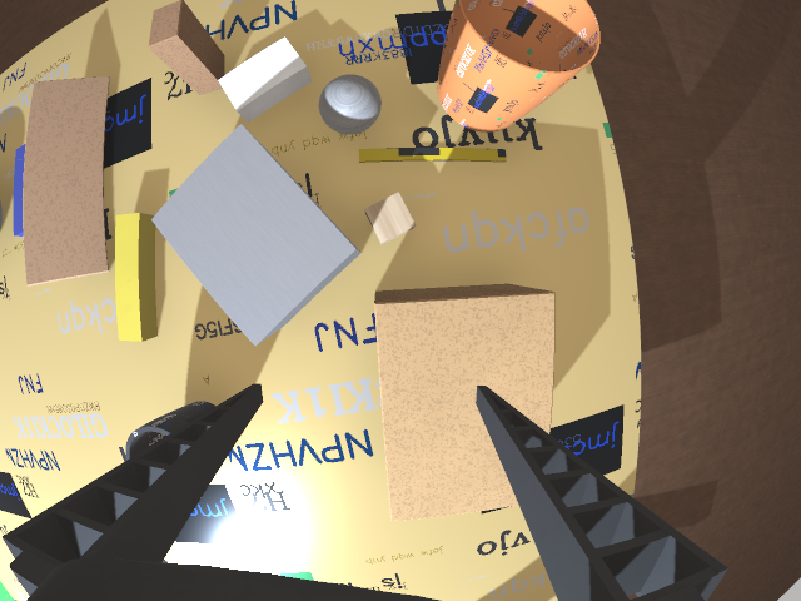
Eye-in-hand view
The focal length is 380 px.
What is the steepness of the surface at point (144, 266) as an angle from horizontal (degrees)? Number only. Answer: 89
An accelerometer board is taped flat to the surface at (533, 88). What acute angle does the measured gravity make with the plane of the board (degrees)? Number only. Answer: 1
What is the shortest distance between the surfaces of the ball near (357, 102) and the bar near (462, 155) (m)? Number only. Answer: 0.012
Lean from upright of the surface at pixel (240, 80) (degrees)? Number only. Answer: 90
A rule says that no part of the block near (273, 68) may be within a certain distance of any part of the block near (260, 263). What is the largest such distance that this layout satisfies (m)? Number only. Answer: 0.034
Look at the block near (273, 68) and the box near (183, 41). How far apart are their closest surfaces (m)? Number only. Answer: 0.007
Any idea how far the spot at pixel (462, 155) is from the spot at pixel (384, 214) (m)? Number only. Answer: 0.077
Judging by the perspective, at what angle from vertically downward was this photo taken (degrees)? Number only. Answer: 7
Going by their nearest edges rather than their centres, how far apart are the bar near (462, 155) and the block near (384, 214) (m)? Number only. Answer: 0.027
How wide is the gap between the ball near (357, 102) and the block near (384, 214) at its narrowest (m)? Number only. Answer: 0.050
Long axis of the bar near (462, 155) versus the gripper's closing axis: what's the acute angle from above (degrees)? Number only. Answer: 2
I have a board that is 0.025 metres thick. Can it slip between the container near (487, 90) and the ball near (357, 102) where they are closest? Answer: Yes.
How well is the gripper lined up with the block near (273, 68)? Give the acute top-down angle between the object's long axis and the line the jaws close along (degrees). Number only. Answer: 33
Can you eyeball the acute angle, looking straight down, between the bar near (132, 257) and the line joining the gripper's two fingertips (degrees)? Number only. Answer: 89
